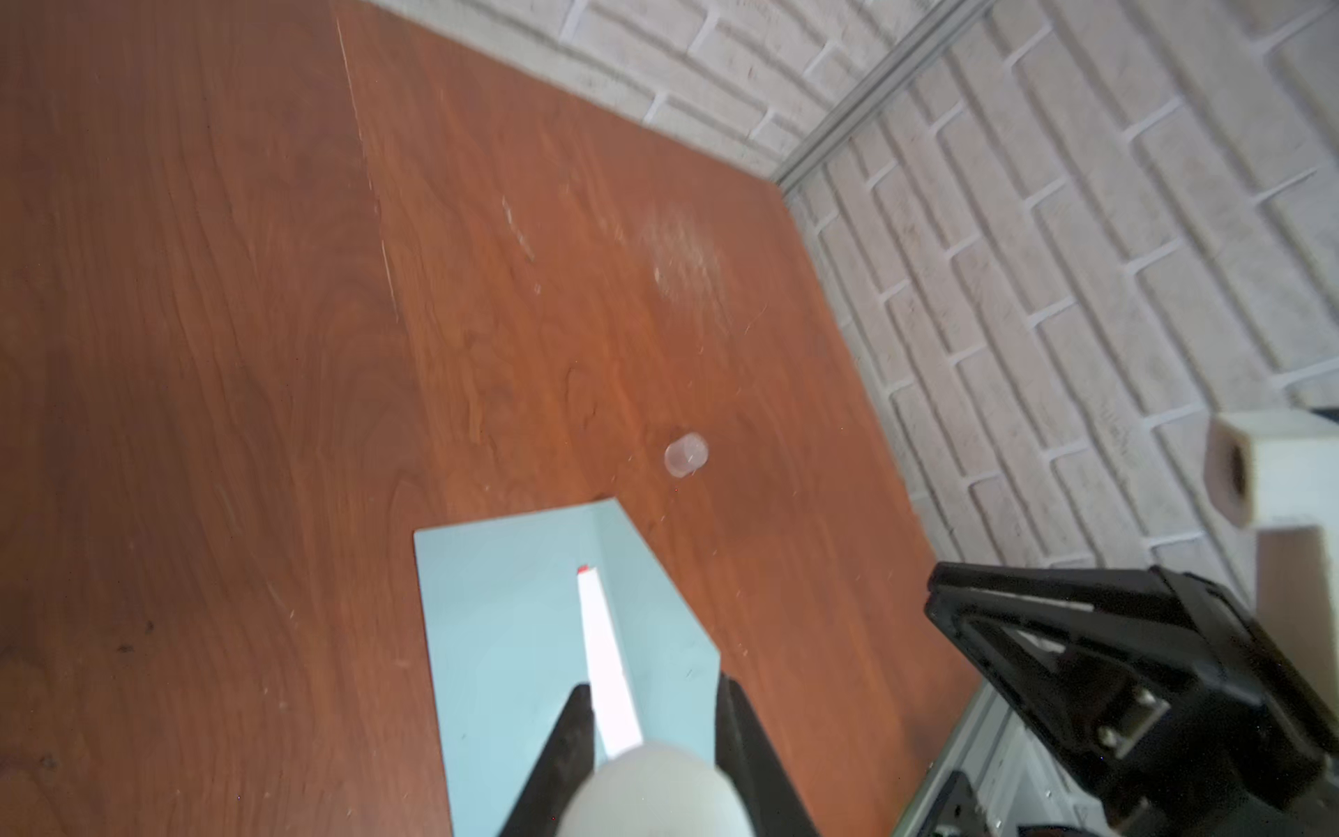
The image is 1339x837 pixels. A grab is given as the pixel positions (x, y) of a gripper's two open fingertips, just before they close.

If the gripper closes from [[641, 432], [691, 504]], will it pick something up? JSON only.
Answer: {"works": false, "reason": "misses"}

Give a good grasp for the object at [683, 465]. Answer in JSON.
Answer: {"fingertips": [[656, 428], [705, 483]]}

